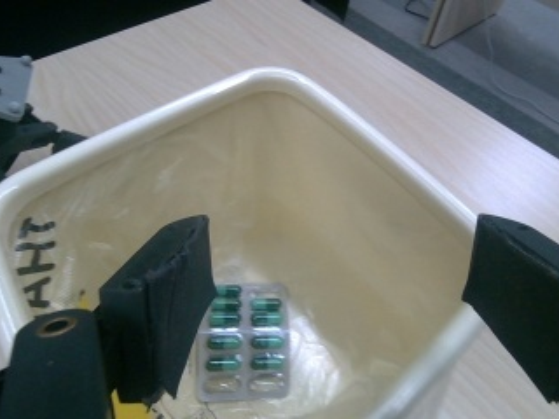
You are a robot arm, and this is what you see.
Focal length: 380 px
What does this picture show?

It shows a robot gripper's view down into a cream-colored plastic bin with a pack of green capsules inside.

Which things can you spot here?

I can see a plastic bin, a blister pack of capsules, something yellow partly hidden by the gripper, dark gripper fingers, a light wood-look table and a cable on the floor.

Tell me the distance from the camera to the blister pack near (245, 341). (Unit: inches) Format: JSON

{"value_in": 10.0}

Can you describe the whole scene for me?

A cream plastic bin with dark handwritten letters on its inside wall sits on a light wood-look table, and a pack of capsules lies at the bottom. Dark gripper fingers reach in from both sides of the view. Beyond the table there is a grayish floor with a cable on it.

